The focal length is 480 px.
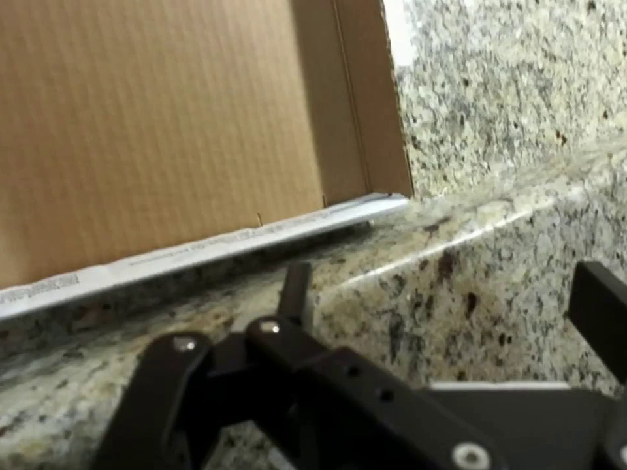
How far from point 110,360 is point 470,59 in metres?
0.319

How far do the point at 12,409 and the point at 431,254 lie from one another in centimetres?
14.8

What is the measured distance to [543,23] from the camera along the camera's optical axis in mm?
392

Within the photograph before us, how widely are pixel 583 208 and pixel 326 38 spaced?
18.1 centimetres

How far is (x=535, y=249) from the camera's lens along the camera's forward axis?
0.225 m

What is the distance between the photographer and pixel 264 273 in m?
0.272

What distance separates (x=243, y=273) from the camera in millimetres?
281

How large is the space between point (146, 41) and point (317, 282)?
161 mm

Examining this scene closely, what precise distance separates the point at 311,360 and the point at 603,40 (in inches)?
19.12

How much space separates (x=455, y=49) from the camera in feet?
1.135

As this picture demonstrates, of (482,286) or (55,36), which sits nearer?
(482,286)

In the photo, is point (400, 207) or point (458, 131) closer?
point (400, 207)

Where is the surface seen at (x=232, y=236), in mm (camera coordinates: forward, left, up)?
(266, 43, -1)

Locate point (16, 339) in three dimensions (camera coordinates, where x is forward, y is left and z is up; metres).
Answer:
(0.233, 0.136, -0.048)

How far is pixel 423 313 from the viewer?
7.59 inches

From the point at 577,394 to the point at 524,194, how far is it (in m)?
0.160

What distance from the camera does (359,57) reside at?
291mm

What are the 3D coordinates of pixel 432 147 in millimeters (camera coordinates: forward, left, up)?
(337, -85, 62)

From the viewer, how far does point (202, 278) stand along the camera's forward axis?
271 millimetres

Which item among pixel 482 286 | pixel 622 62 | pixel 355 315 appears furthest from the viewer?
pixel 622 62

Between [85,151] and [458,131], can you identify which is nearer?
[85,151]

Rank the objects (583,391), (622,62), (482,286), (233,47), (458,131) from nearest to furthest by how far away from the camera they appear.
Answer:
(583,391), (482,286), (233,47), (458,131), (622,62)

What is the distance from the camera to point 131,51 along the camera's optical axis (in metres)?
0.249
